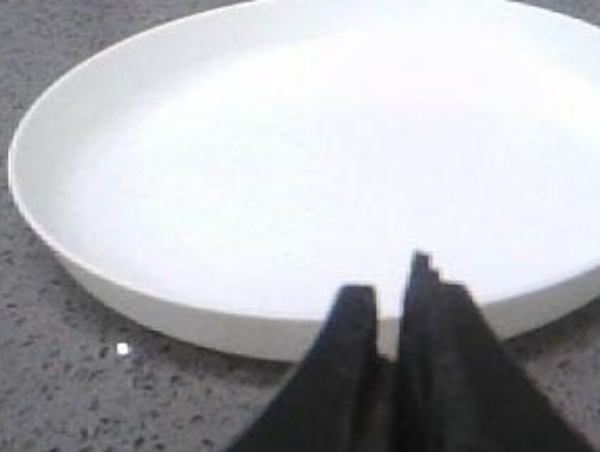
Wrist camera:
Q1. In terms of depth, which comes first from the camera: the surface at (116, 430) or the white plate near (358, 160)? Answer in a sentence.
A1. The surface at (116, 430) is closest.

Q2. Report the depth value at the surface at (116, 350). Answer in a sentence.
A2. The camera is 23.5 centimeters from the surface at (116, 350).

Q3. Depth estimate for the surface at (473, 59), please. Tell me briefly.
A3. Roughly 34.3 centimeters.

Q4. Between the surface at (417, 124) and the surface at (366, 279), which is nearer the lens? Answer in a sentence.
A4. The surface at (366, 279) is closer.

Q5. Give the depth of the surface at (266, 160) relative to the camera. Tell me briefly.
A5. 30.2 centimeters or so.

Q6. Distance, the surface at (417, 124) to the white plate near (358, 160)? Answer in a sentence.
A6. I get 2.8 centimeters.

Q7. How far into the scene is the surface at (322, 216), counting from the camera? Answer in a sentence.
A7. It's roughly 27.3 centimeters from the lens.

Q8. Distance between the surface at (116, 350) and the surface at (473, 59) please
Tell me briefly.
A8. 16.8 centimeters

